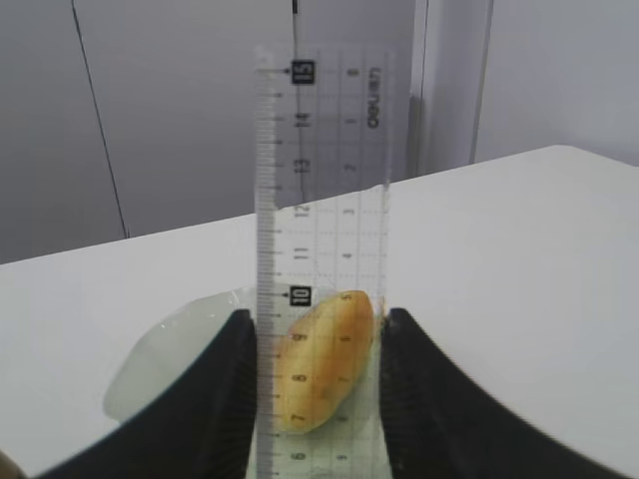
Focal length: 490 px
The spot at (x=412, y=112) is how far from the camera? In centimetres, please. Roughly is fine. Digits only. 152
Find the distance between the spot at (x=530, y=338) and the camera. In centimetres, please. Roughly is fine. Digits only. 47
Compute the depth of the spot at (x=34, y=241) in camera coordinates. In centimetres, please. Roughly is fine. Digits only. 105
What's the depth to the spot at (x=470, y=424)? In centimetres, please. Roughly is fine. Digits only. 7
